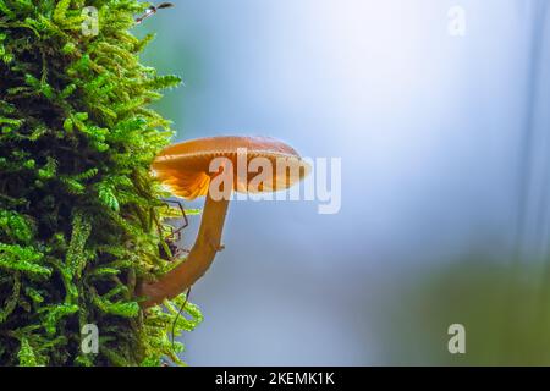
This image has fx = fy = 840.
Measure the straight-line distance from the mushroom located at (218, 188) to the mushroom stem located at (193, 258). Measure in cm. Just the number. 1.6
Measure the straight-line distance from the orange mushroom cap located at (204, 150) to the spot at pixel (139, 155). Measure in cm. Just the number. 1.0
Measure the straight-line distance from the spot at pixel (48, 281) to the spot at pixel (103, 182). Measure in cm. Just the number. 1.7
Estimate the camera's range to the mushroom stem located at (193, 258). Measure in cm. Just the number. 13.4
